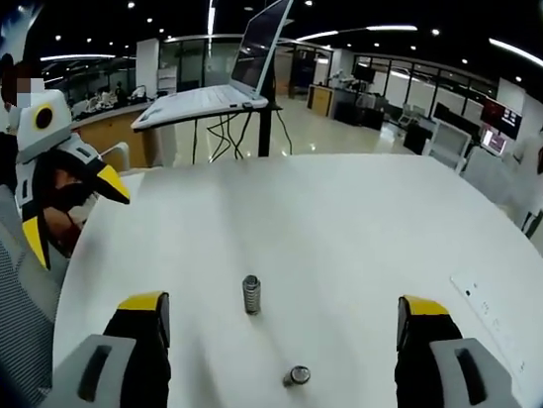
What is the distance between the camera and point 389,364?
140 mm

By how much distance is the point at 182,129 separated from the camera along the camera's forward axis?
3.138 m

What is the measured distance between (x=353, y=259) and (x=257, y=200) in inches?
7.33

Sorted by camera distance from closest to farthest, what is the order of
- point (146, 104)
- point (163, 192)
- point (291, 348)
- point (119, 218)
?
point (291, 348) < point (119, 218) < point (163, 192) < point (146, 104)

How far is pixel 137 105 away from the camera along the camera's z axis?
1.443 meters

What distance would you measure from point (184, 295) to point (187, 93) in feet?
1.764

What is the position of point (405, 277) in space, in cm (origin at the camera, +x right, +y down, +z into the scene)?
(18.3, 10.2, 23.3)

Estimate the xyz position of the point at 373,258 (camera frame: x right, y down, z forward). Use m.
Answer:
(0.143, 0.077, 0.264)

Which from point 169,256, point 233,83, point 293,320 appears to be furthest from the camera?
point 233,83

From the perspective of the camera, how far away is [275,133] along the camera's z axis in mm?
3247

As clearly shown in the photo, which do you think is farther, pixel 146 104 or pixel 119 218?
pixel 146 104

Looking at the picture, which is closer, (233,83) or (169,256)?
(169,256)

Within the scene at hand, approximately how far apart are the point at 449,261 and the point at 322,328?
263mm

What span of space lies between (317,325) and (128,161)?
108.3 cm

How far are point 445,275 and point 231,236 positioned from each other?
1.112 feet

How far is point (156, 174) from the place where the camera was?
0.417m

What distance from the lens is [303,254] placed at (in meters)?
0.268

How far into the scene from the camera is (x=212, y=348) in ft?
0.521

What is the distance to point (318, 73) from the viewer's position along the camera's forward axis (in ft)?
16.801

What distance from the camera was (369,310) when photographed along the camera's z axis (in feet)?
0.649

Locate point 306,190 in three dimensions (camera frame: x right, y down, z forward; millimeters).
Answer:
(66, -26, 397)

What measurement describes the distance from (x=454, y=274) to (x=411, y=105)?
224.21 inches

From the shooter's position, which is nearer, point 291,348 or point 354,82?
point 291,348
